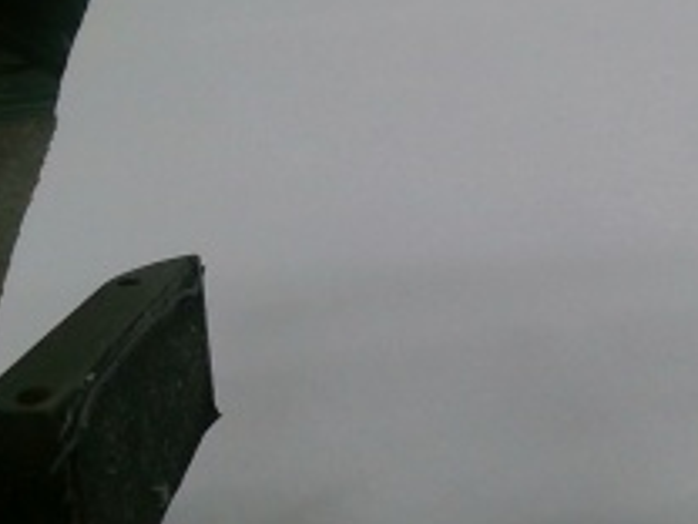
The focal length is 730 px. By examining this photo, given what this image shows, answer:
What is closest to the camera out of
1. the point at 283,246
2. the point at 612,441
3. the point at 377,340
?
the point at 612,441

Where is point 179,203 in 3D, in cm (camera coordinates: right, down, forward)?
(-4.4, -1.5, 20.0)

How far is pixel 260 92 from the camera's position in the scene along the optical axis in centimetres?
22.7

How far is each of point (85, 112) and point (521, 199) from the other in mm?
135

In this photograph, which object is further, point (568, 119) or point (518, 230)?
point (568, 119)

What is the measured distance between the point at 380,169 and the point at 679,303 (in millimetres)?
85

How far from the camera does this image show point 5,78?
132.6cm

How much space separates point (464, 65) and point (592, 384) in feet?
0.38

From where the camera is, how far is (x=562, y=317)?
6.31 inches

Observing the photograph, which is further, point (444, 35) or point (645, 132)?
point (444, 35)

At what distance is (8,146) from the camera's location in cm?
141.0

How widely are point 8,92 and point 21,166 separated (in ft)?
0.42

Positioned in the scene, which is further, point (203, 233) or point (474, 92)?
point (474, 92)

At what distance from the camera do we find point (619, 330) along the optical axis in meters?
0.16

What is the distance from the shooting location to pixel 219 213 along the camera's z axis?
195mm

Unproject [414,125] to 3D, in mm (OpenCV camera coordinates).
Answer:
(19, -39, 209)

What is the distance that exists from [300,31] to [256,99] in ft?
0.12

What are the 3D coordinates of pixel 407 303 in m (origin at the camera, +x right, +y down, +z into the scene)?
(0.014, 0.010, 0.169)

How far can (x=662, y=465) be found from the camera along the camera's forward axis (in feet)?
0.44

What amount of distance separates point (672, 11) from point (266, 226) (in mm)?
153

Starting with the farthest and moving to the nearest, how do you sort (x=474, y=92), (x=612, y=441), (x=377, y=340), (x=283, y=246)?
1. (x=474, y=92)
2. (x=283, y=246)
3. (x=377, y=340)
4. (x=612, y=441)

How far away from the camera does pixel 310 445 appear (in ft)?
0.49

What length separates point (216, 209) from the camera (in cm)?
19.6
